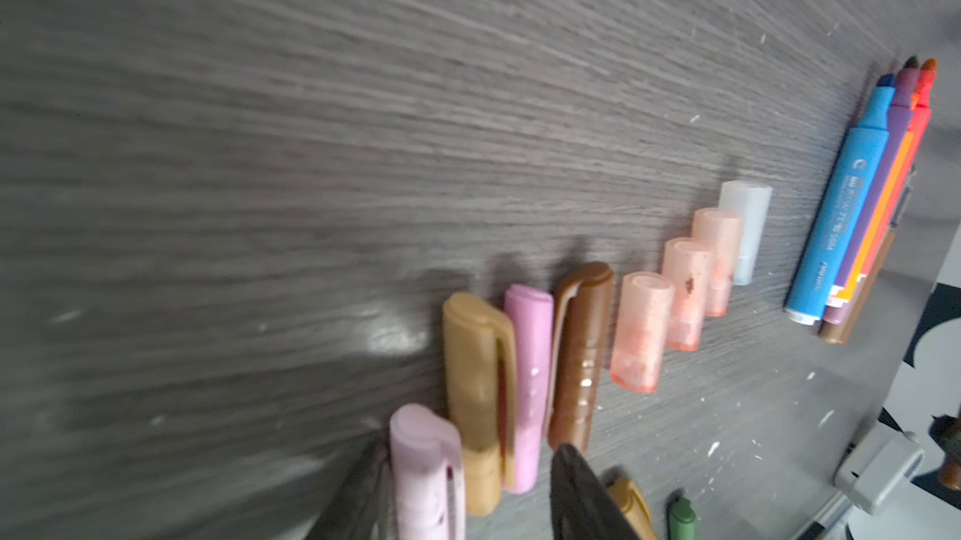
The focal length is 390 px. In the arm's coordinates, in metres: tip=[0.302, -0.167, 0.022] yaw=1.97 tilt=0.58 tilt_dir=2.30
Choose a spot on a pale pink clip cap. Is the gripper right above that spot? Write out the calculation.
Pale pink clip cap: pixel (426, 506)
Where the gripper would land: (460, 467)
Error right in the picture ≈ -0.010 m
Error up in the picture ≈ -0.006 m
Picture right, in the arm's axes = (cos(yaw), sin(yaw)) = (cos(1.97), sin(1.97)) = (-0.389, 0.921)
Picture up, in the arm's axes = (-sin(yaw), cos(yaw)) = (-0.921, -0.389)
Move = error right * picture right + error up * picture up = -0.010 * (-0.389, 0.921) + (-0.006) * (-0.921, -0.389) = (0.009, -0.007) m
Goal = tip + move = (0.302, -0.167) + (0.009, -0.007) = (0.311, -0.174) m
Length of the move = sqrt(0.009^2 + (-0.007)^2) = 0.011 m
Lined up (within 0.02 m)? 0.011 < 0.02, so yes
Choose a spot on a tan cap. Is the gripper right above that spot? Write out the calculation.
Tan cap: pixel (474, 385)
Where the gripper would land: (460, 467)
Error right in the picture ≈ 0.003 m
Error up in the picture ≈ 0.020 m
Picture right, in the arm's axes = (cos(yaw), sin(yaw)) = (cos(1.97), sin(1.97)) = (-0.389, 0.921)
Picture up, in the arm's axes = (-sin(yaw), cos(yaw)) = (-0.921, -0.389)
Move = error right * picture right + error up * picture up = 0.003 * (-0.389, 0.921) + 0.020 * (-0.921, -0.389) = (-0.020, -0.005) m
Goal = tip + move = (0.302, -0.167) + (-0.020, -0.005) = (0.282, -0.172) m
Length of the move = sqrt((-0.020)^2 + (-0.005)^2) = 0.021 m
Lined up (within 0.02 m)? 0.021 >= 0.02, so no
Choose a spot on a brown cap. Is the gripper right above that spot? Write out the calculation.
Brown cap: pixel (579, 349)
Where the gripper would land: (460, 467)
Error right in the picture ≈ 0.040 m
Error up in the picture ≈ 0.018 m
Picture right, in the arm's axes = (cos(yaw), sin(yaw)) = (cos(1.97), sin(1.97)) = (-0.389, 0.921)
Picture up, in the arm's axes = (-sin(yaw), cos(yaw)) = (-0.921, -0.389)
Move = error right * picture right + error up * picture up = 0.040 * (-0.389, 0.921) + 0.018 * (-0.921, -0.389) = (-0.032, 0.030) m
Goal = tip + move = (0.302, -0.167) + (-0.032, 0.030) = (0.270, -0.137) m
Length of the move = sqrt((-0.032)^2 + 0.030^2) = 0.044 m
Lined up (within 0.02 m)? 0.044 >= 0.02, so no
